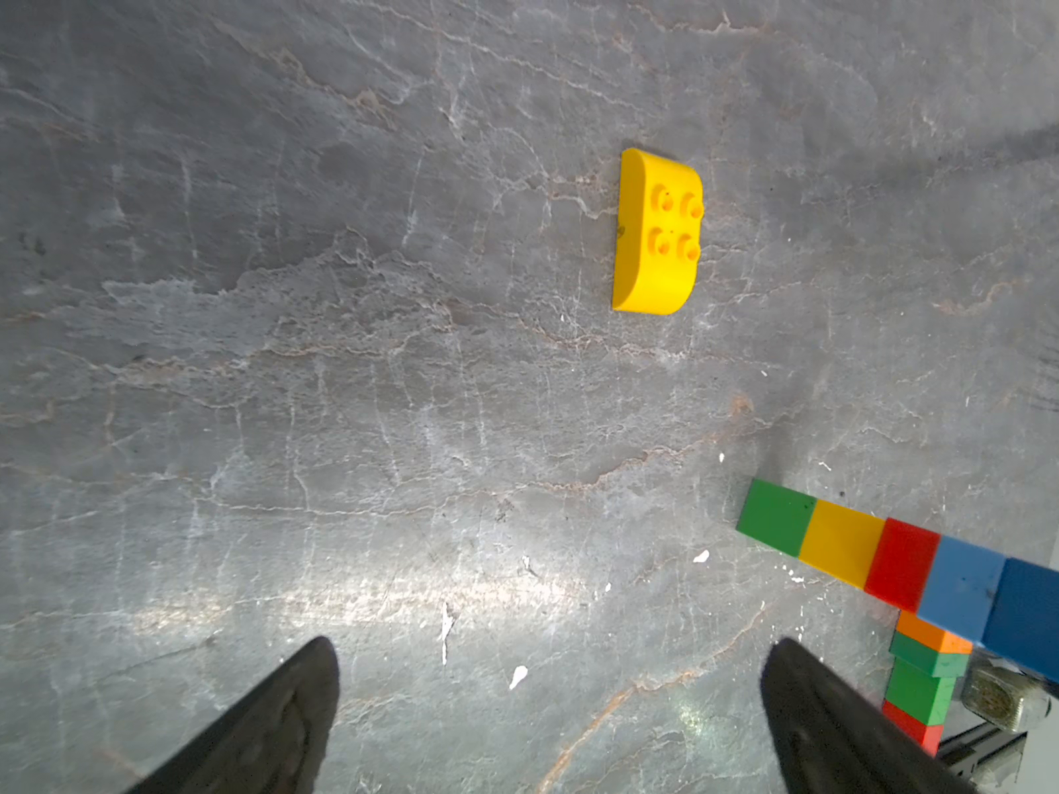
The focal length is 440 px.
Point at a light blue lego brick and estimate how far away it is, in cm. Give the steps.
Position in the image: (962, 583)
Edges: (947, 630), (975, 545)
Size in pixels = √((975 - 947)² + (630 - 545)²) = 89 px
Real size ≈ 3.2 cm
Depth = focal length × real size / size in pixels = 440 × 3.2 / 89 = 15.8 cm
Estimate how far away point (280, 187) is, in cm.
13.7
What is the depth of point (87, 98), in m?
0.115
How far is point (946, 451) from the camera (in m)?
0.380
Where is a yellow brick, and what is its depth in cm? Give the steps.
Position in the image: (843, 536)
Edges: (830, 573), (851, 510)
Size in pixels = √((851 - 830)² + (573 - 510)²) = 66 px
Real size ≈ 3.1 cm
Depth = focal length × real size / size in pixels = 440 × 3.1 / 66 = 20.7 cm
